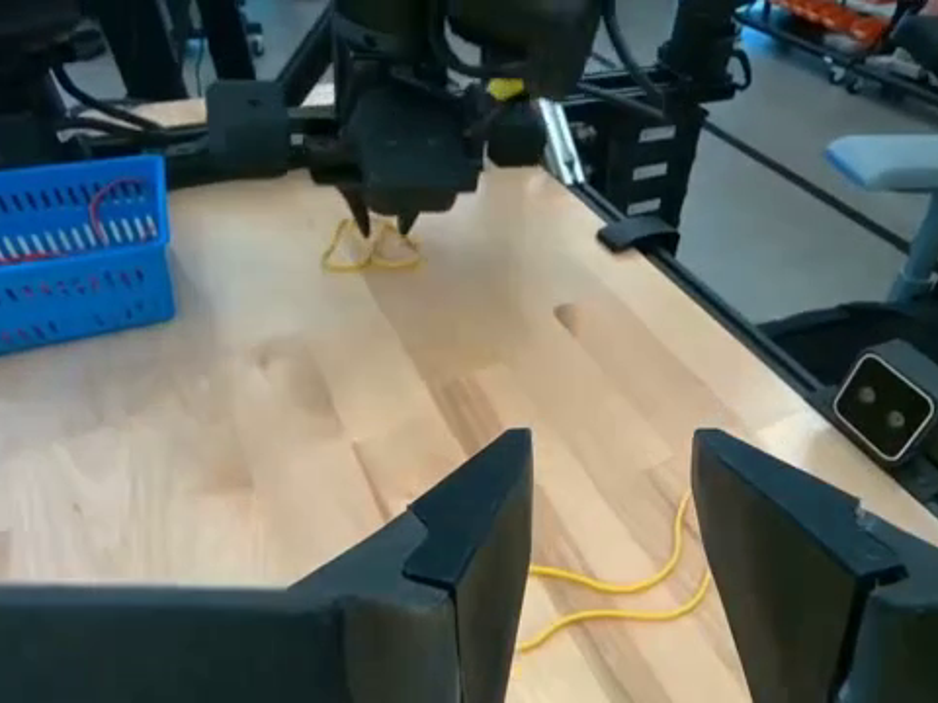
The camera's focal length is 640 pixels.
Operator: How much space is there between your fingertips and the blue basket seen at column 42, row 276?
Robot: 344mm
